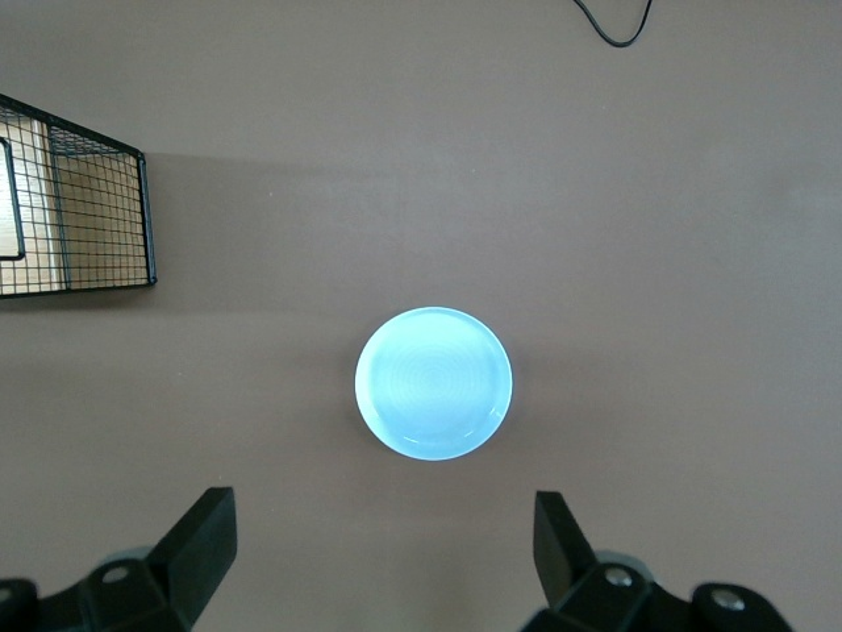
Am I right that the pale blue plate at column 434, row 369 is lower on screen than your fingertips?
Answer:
no
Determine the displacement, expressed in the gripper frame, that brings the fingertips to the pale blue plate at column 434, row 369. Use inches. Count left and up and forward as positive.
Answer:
(-1, -2, 17)
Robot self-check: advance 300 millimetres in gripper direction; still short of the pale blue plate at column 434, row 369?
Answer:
yes
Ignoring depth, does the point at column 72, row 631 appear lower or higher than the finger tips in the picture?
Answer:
lower
